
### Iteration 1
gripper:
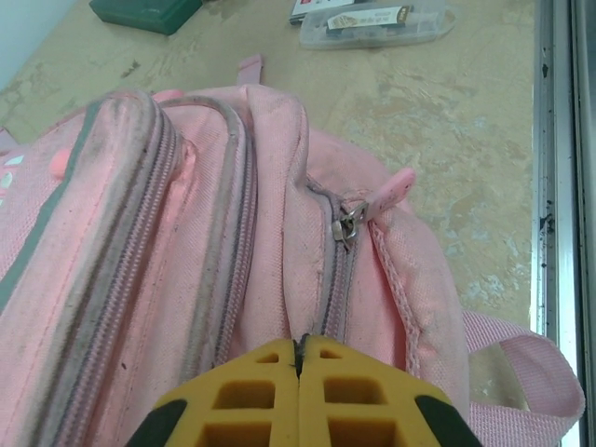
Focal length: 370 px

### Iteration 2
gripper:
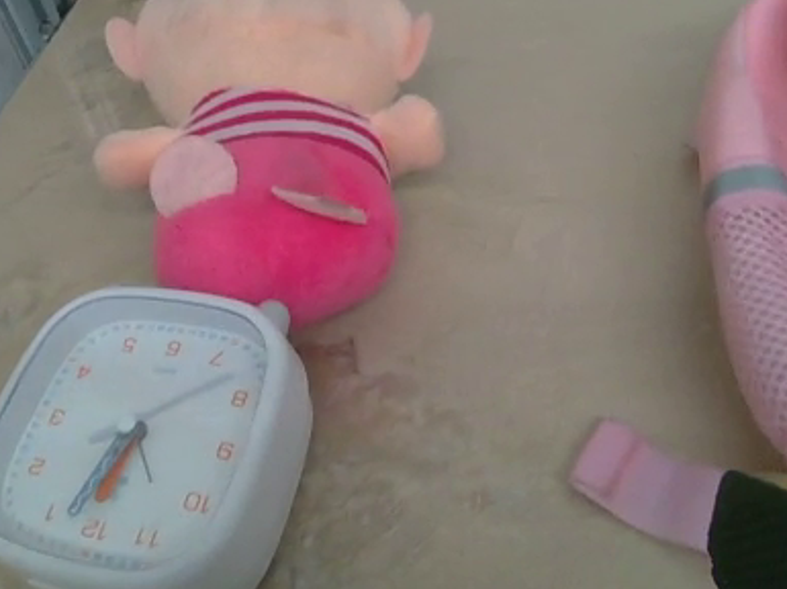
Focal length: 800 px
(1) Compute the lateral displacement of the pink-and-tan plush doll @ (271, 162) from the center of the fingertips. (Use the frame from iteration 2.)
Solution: 0.019 m to the left.
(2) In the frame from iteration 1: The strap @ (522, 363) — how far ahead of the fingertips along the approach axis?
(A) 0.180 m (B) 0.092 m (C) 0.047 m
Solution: C
